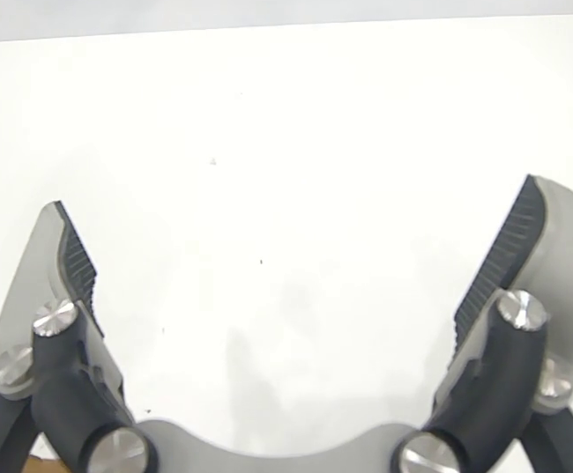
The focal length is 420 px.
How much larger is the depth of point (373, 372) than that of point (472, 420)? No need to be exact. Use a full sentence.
Measured from the camera, point (373, 372) sits behind point (472, 420) by 18 centimeters.
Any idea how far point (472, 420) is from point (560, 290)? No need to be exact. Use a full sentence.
Taking depth into account, point (472, 420) and point (560, 290) are 3 centimeters apart.
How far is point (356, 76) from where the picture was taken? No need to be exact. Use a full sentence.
Point (356, 76) lies at roughly 36 centimeters from the camera.
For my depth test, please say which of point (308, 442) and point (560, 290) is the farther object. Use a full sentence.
Between point (308, 442) and point (560, 290), the greater distance from the camera belongs to point (308, 442).
